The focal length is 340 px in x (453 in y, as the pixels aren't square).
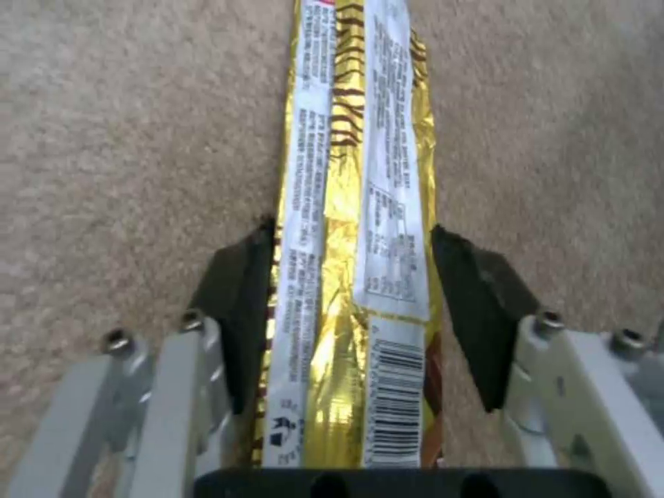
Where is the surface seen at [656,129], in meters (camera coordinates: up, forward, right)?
(0.061, 0.224, 0.217)

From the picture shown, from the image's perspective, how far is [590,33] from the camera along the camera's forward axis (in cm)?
22.3

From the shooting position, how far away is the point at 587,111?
8.15 inches

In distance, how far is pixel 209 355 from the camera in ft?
0.25

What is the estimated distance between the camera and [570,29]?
218 mm

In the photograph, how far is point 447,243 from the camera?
124mm

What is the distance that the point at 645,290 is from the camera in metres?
0.19

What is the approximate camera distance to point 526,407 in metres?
0.09

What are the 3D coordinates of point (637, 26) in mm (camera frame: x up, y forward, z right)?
(122, 244, 222)

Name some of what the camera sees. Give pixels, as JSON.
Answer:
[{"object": "wrapper", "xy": [356, 208]}]

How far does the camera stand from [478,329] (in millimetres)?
101
